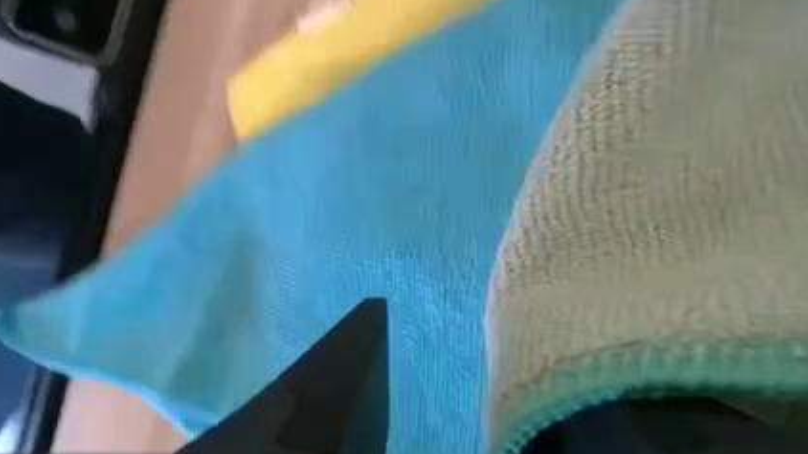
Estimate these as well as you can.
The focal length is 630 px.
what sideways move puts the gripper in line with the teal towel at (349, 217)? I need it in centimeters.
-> left by 2.0cm
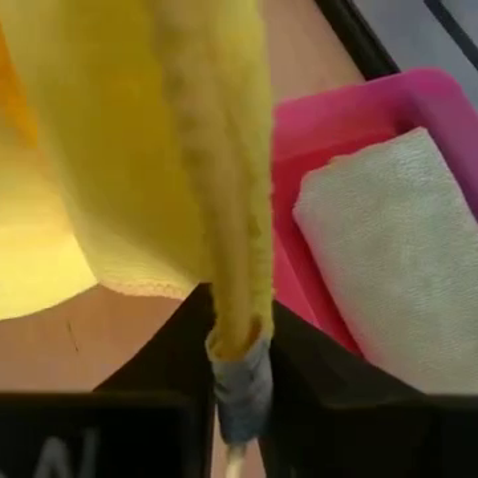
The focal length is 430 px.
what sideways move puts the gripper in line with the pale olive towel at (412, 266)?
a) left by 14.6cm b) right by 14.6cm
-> b
